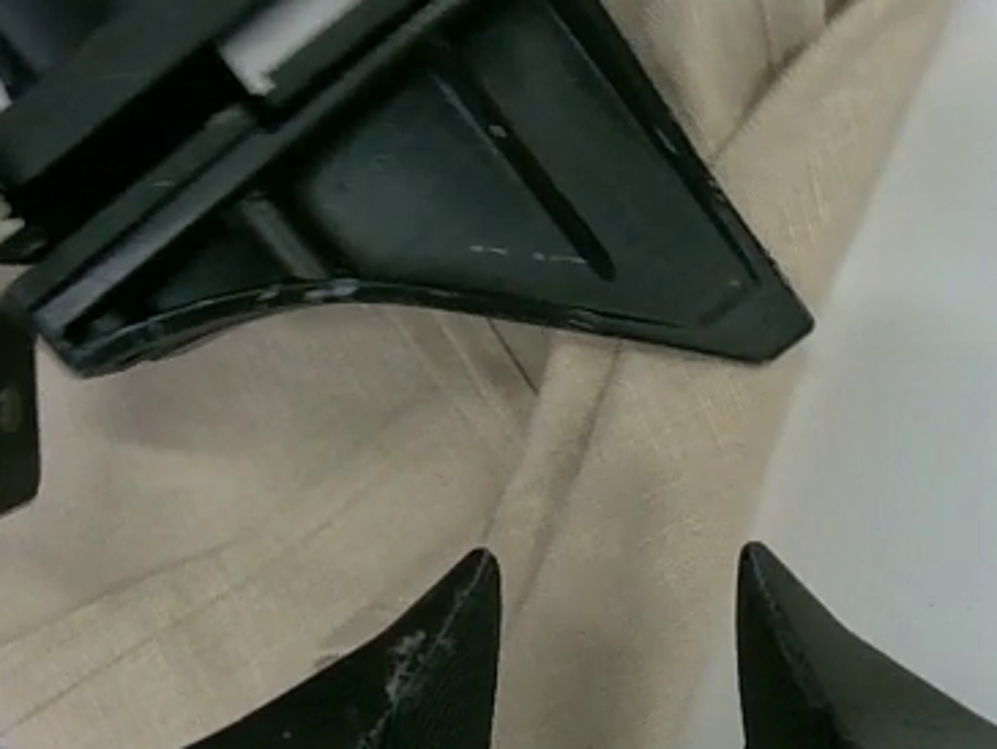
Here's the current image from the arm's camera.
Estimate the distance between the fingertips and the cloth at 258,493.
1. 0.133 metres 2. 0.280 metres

1. 0.133 metres

